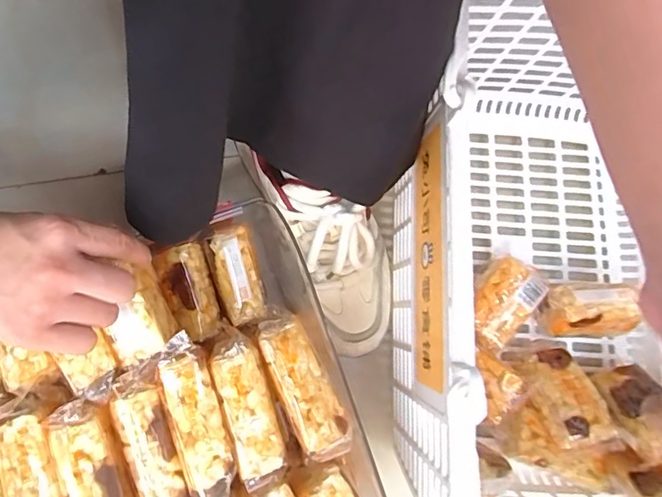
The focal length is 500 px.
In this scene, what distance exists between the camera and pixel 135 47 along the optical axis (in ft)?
0.656

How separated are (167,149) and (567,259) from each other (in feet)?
1.410

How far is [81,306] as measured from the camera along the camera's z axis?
0.270m

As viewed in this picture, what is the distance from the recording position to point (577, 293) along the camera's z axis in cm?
48.5

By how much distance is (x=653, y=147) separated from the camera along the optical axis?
229 millimetres

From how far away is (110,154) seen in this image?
1.564 ft

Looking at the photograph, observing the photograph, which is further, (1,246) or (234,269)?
(234,269)

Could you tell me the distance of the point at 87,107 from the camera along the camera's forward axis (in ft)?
1.560

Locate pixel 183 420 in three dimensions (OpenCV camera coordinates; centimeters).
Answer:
(-9.5, 10.7, 31.2)

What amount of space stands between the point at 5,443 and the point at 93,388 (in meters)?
0.060

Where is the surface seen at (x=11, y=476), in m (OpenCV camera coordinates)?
(-0.195, 0.139, 0.289)

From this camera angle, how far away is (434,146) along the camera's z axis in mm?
355

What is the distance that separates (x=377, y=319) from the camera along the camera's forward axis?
1.494 feet

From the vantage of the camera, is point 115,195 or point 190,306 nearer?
point 190,306

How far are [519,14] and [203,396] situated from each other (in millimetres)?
369

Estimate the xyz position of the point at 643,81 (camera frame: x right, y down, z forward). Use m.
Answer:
(0.124, -0.069, 0.222)

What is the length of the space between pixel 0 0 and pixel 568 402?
659mm

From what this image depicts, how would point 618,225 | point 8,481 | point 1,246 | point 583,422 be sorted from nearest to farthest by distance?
1. point 1,246
2. point 8,481
3. point 583,422
4. point 618,225

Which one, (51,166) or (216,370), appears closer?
(216,370)

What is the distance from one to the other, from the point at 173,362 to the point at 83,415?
2.42 inches

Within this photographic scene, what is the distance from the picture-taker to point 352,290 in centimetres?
44.7

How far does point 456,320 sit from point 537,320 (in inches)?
10.25

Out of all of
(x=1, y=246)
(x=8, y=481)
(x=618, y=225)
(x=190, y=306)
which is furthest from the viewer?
(x=618, y=225)
